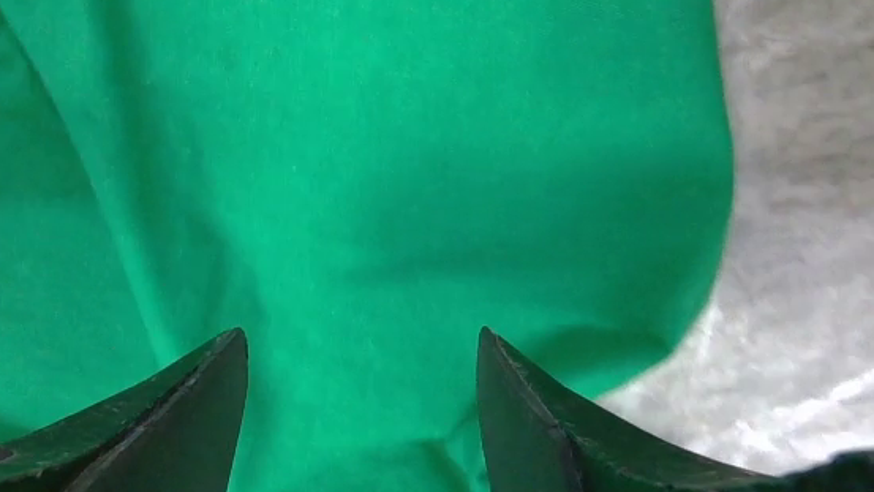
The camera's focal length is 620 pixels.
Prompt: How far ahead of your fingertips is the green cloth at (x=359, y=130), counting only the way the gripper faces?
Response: Something like 6.0 cm.

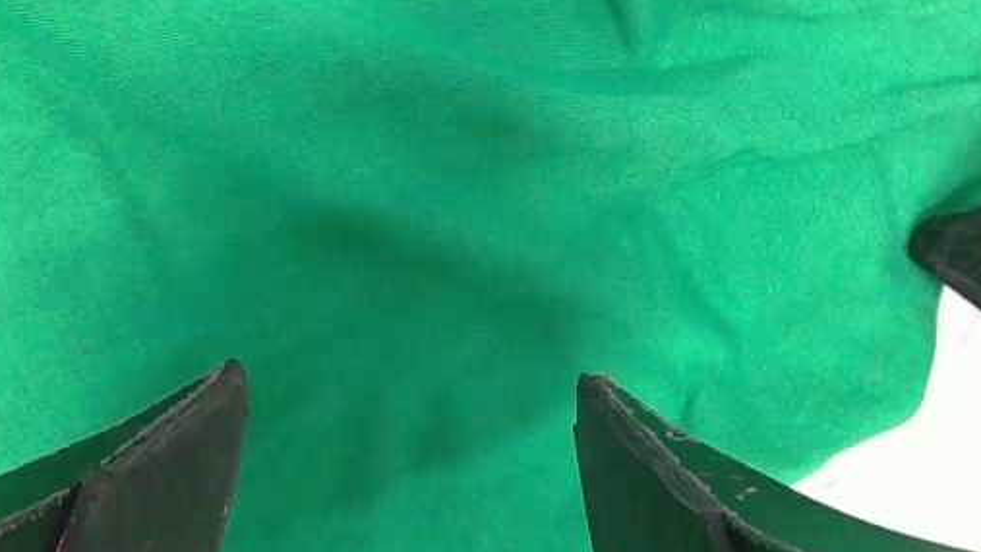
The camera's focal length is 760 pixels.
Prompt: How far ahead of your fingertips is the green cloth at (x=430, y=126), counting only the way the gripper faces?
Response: Something like 4.8 cm.

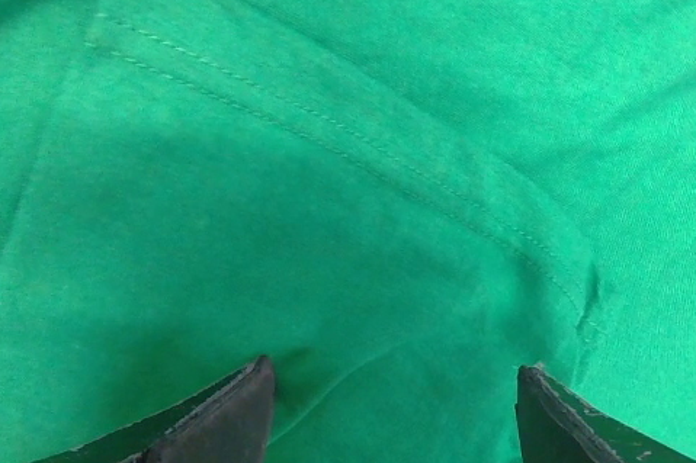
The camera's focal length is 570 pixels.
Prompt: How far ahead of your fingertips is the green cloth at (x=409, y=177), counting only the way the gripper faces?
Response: Something like 4.6 cm.

